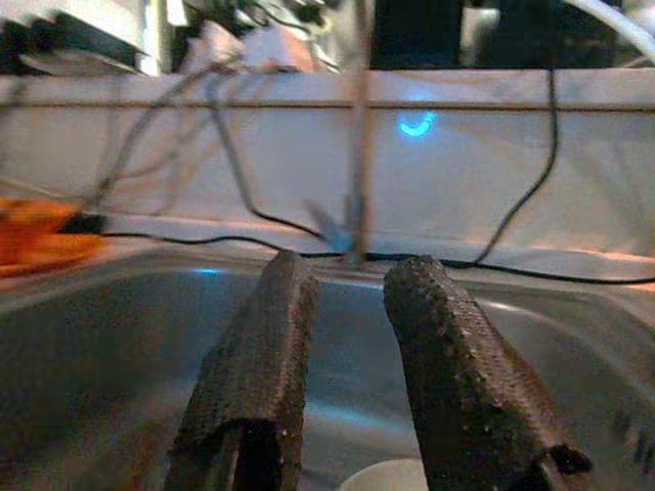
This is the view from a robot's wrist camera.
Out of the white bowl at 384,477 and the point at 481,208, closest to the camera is the white bowl at 384,477.
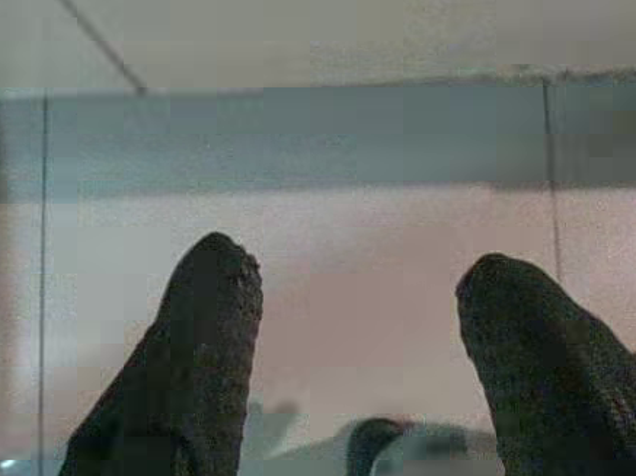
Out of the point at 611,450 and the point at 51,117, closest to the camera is the point at 611,450.
